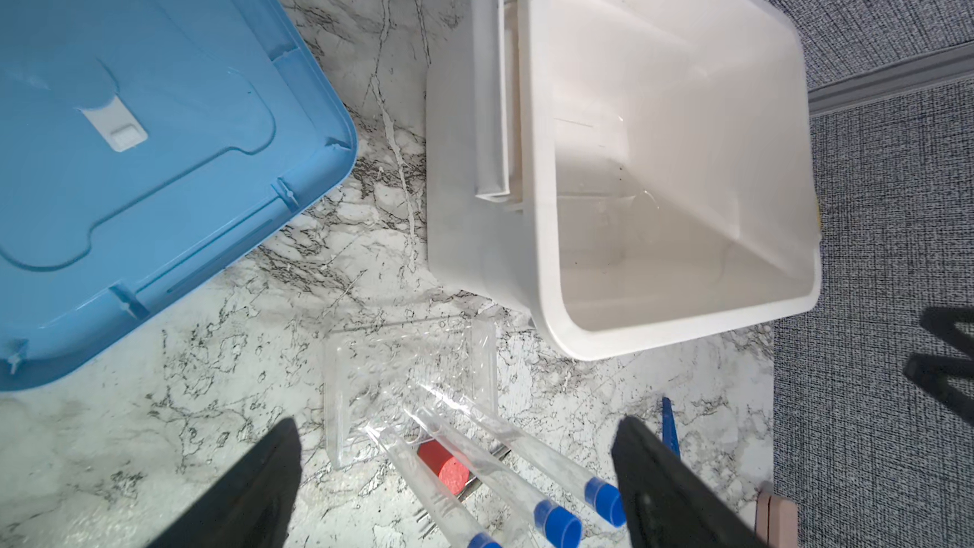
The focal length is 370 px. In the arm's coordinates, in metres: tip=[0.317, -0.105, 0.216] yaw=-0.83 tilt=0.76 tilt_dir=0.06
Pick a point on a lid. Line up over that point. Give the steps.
Lid: at (130, 126)
Where the gripper would land: (304, 327)
Gap right in the picture: about -0.104 m
Gap up in the picture: about 0.121 m
Picture right, in the arm's axes = (cos(yaw), sin(yaw)) = (cos(-0.83), sin(-0.83)) = (0.675, -0.738)
Picture up, in the arm's axes = (-sin(yaw), cos(yaw)) = (0.738, 0.675)
Move = gap right * picture right + gap up * picture up = -0.104 * (0.675, -0.738) + 0.121 * (0.738, 0.675) = (0.019, 0.158) m
New position = tip + move = (0.317, -0.105) + (0.019, 0.158) = (0.336, 0.053) m
Length of the move = sqrt(0.019^2 + 0.158^2) = 0.159 m
Lined up to begin with (within 0.02 m)? 0.159 >= 0.02, so no
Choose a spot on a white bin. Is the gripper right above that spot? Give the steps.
White bin: at (623, 207)
Where the gripper would land: (304, 327)
Gap right in the picture: about 0.367 m
Gap up in the picture: about 0.108 m
Picture right, in the arm's axes = (cos(yaw), sin(yaw)) = (cos(-0.83), sin(-0.83)) = (0.675, -0.738)
Picture up, in the arm's axes = (-sin(yaw), cos(yaw)) = (0.738, 0.675)
Move = gap right * picture right + gap up * picture up = 0.367 * (0.675, -0.738) + 0.108 * (0.738, 0.675) = (0.327, -0.198) m
New position = tip + move = (0.317, -0.105) + (0.327, -0.198) = (0.644, -0.303) m
Length of the move = sqrt(0.327^2 + (-0.198)^2) = 0.382 m
Lined up (within 0.02 m)? 0.382 >= 0.02, so no
